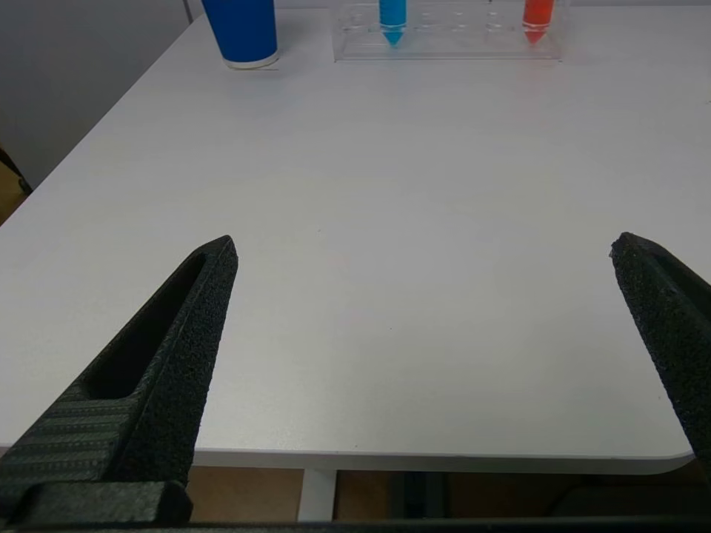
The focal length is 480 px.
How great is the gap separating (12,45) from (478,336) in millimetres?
887

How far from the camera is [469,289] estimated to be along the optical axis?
0.877 feet

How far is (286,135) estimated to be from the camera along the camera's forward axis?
40.1cm

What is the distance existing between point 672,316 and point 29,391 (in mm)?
276

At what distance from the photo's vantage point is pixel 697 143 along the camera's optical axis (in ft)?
1.152

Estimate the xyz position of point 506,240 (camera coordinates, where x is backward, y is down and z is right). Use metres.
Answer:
(-0.292, -0.016, 0.095)

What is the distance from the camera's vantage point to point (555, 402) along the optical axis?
0.215 m

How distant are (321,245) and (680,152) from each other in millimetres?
283

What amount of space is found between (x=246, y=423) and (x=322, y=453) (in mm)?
39

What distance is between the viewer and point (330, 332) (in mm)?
255

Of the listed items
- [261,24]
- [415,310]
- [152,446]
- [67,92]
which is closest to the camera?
[152,446]

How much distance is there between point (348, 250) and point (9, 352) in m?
0.189

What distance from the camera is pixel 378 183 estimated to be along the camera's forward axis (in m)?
0.346

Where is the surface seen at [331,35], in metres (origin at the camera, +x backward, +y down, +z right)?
(-0.560, -0.271, -0.027)

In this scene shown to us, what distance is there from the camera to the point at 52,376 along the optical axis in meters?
0.251

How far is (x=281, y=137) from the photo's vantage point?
0.402 metres

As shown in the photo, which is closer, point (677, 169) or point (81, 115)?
point (677, 169)

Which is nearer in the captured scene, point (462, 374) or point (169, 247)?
point (462, 374)

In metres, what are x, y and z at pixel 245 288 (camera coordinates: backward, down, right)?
(-0.283, 0.013, -0.063)

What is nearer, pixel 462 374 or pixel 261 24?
pixel 462 374

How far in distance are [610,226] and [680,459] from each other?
15.0 cm

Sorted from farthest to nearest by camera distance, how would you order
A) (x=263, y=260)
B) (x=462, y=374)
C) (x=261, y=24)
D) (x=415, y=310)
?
(x=261, y=24) → (x=263, y=260) → (x=415, y=310) → (x=462, y=374)

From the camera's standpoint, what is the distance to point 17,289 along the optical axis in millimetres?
297
